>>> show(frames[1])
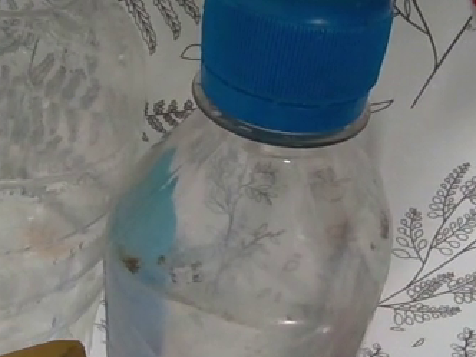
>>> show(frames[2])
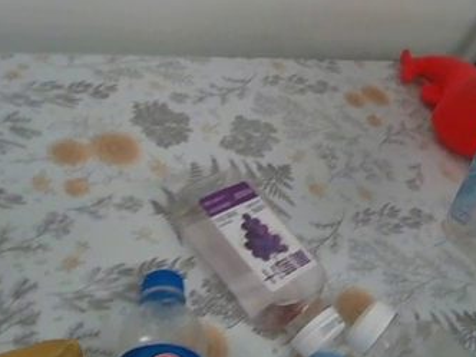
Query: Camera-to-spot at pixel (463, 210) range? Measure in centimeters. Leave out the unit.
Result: 37.1
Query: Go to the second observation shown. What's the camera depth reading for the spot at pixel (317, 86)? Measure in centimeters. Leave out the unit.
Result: 67.8
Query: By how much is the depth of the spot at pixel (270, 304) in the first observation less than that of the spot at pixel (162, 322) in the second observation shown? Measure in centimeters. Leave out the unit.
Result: 25.5
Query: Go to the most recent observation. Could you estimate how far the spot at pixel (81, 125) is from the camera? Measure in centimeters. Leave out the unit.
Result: 50.6
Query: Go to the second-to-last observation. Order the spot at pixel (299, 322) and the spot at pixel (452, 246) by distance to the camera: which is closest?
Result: spot at pixel (299, 322)
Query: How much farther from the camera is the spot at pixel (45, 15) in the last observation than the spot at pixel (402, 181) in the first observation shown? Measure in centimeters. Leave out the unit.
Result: 43.9
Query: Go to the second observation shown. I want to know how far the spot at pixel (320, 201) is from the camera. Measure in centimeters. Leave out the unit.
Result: 54.6
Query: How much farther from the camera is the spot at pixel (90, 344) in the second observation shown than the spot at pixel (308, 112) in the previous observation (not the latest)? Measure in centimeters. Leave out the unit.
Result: 29.6
